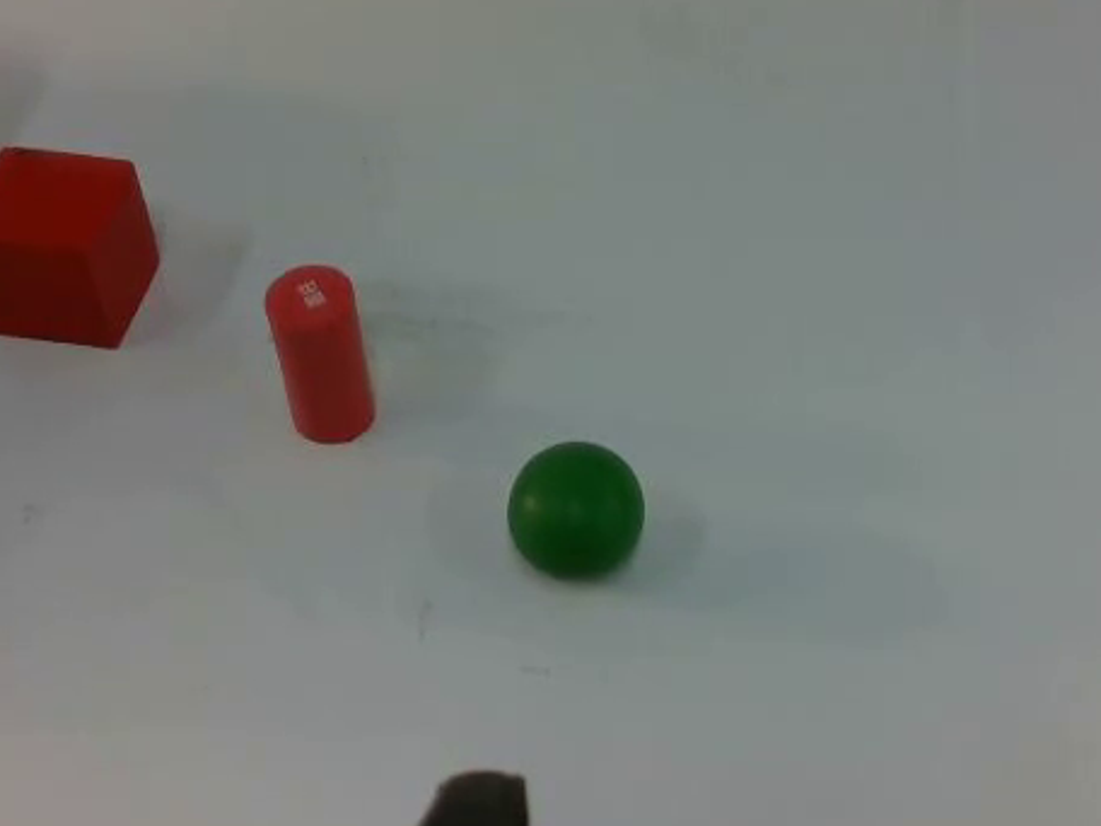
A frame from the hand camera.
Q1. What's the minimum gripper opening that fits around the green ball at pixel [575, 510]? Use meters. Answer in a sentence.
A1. The span of the green ball at pixel [575, 510] from edge to edge is 0.043m.

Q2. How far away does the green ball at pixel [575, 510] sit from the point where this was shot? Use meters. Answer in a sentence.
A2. The green ball at pixel [575, 510] has a depth from the camera of 0.451m.

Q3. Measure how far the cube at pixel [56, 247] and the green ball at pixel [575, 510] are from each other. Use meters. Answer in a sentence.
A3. Taking depth into account, the cube at pixel [56, 247] and the green ball at pixel [575, 510] are 0.205m apart.

